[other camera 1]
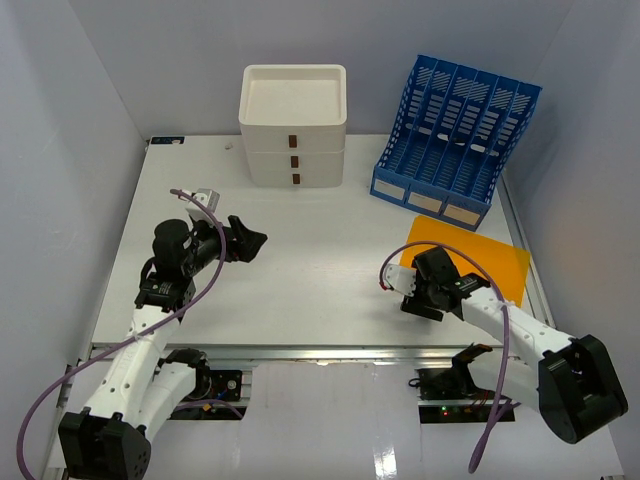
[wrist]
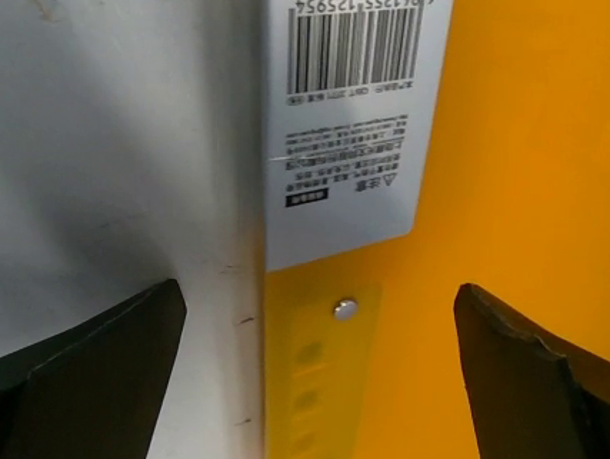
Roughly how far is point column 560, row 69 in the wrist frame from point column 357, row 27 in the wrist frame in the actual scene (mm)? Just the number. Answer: 71
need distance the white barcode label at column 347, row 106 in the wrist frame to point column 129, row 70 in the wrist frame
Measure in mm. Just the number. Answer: 45
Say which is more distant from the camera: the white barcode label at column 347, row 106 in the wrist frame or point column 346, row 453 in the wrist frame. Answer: point column 346, row 453 in the wrist frame
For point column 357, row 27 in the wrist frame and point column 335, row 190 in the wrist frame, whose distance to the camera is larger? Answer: point column 335, row 190 in the wrist frame
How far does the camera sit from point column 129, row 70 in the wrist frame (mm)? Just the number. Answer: 112
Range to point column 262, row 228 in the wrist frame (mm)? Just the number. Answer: 144
